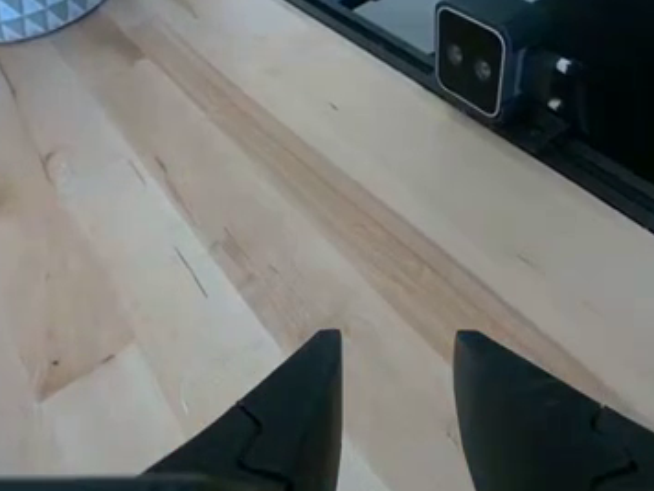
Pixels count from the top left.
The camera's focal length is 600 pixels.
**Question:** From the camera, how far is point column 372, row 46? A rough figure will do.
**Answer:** 35 cm

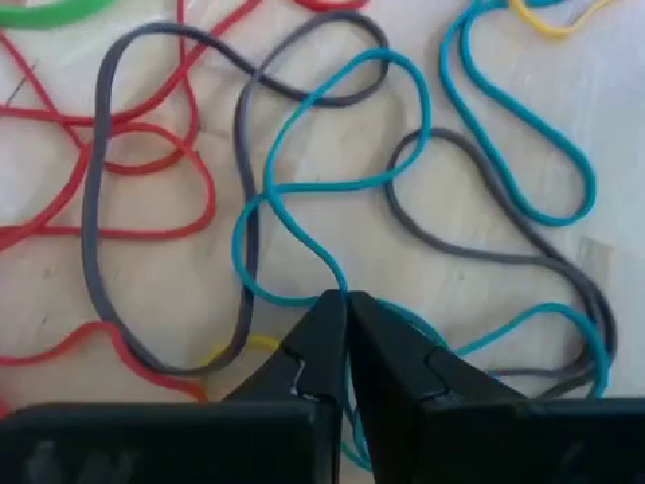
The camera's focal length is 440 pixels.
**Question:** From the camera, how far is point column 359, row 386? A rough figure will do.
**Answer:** 9 cm

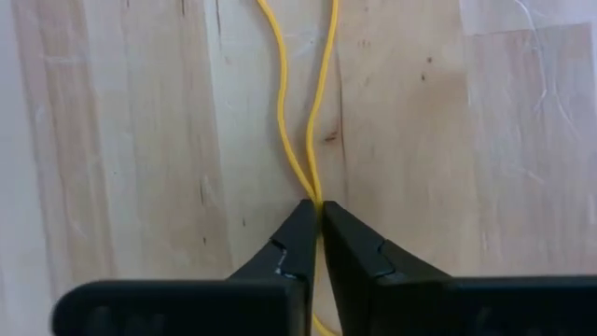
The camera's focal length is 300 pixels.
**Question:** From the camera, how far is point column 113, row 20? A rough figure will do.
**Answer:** 8 cm

